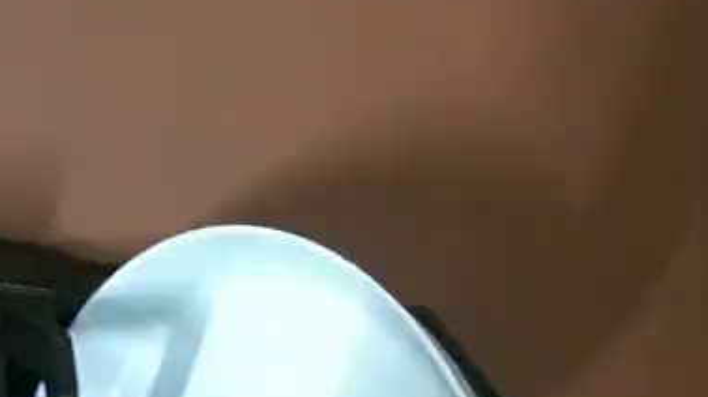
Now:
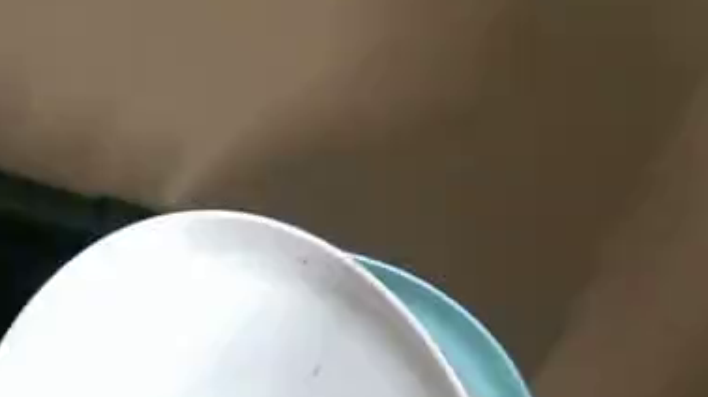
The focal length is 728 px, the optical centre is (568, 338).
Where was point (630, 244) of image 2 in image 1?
[703, 211]
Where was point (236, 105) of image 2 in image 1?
[93, 97]
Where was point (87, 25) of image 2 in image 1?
out of view
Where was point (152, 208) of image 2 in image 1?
[25, 241]
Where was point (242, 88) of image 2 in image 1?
[94, 74]
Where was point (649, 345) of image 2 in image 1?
out of view
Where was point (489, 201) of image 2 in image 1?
[485, 178]
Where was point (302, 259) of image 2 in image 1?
moved
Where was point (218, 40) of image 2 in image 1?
[36, 13]
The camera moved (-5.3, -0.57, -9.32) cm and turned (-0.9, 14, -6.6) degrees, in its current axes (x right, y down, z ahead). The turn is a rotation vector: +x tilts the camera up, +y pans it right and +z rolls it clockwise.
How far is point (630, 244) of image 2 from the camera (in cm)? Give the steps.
In image 1: (703, 211)
Lens distortion: small
Without the rotation = (703, 211) rotated by (0.9, -14, 6.6) degrees = (538, 207)
Shift in x = 538 − 630 = -92 px
Pixels from centre = 538 − 568 = -30 px
Depth = (focal length × move right − pixels from centre × move ahead) / shift = (728 × (-5.3) − (-30) × (-9.32)) / (-92) = (-3858.4 − 279.6) / (-92) = -4138 / (-92) = 45.0 cm
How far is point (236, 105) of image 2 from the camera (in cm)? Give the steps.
In image 1: (93, 97)
Lens distortion: small
Without the rotation = (93, 97) rotated by (0.9, -14, 6.6) degrees = (-177, -49)
Shift in x = -177 − 236 = -413 px
Pixels from centre = -177 − 568 = -745 px
Depth = (focal length × move right − pixels from centre × move ahead) / shift = (728 × (-5.3) − (-745) × (-9.32)) / (-413) = (-3858.4 − 6943.4) / (-413) = -10801.8 / (-413) = 26.2 cm
